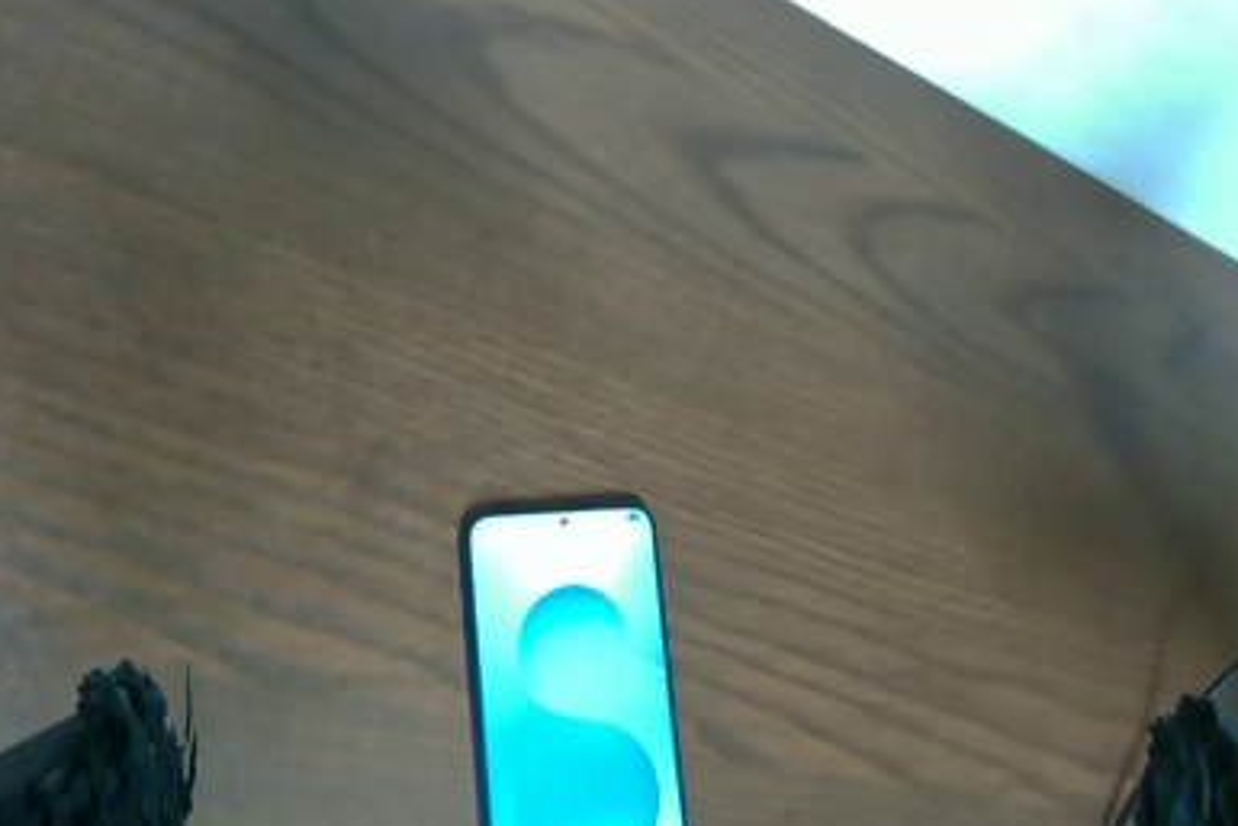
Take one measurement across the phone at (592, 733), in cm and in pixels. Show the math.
Real size ≈ 7.3 cm
Endpoints: (473, 743), (672, 728)
Size in the image = √((672 − 473)² + (743 − 728)²) = 200 px
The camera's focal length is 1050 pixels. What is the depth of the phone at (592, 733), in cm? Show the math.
Distance = focal length × real size / size in the image = 1050 × 7.3 / 200 = 38.3 cm
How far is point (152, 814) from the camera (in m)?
0.097
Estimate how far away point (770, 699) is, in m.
0.417
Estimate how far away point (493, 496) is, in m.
0.375
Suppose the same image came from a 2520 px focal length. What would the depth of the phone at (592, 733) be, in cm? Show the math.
Distance = focal length × real size / size in the image = 2520 × 7.3 / 200 = 92.0 cm
